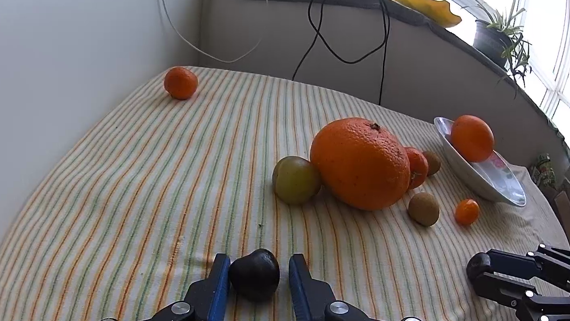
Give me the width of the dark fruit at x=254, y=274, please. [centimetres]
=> 2.3
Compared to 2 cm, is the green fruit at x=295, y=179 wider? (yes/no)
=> yes
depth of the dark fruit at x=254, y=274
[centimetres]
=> 10.7
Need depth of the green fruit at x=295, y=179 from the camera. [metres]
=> 0.151
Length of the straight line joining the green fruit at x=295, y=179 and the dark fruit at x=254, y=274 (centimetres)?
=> 6.8
